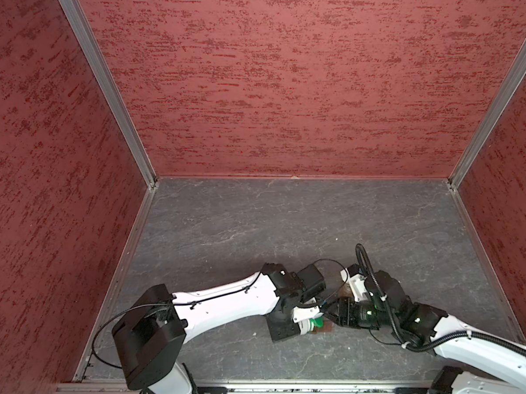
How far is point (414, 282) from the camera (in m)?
0.971
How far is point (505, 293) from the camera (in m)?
0.993
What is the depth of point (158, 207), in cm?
116.2
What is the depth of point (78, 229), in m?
0.852
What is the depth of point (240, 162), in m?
1.220
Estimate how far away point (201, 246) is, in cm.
105.4
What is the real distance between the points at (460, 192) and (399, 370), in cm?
76.4
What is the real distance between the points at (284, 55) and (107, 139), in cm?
60.2
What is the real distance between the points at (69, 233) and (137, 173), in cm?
43.5
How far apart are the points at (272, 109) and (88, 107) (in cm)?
53.2
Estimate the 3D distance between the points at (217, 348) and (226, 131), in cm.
68.9
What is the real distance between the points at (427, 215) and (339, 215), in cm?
31.4
